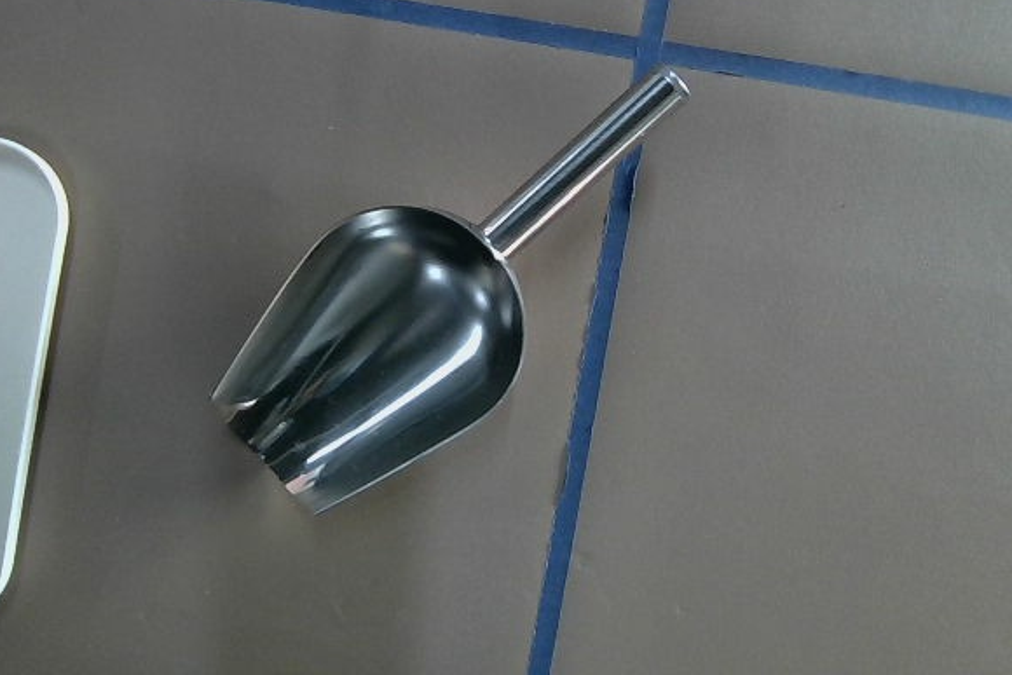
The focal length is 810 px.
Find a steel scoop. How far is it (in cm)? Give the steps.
Location: (386, 344)
Endpoints: (267, 462), (662, 68)
Size in the image = sqrt((662 - 267)^2 + (462 - 68)^2) = 558 px
Actual size: about 23.3 cm
Depth = focal length * actual size / size in the image = 810 * 23.3 / 558 = 33.8 cm
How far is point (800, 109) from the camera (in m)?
0.356
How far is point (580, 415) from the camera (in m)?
0.362
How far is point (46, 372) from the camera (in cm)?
37.0
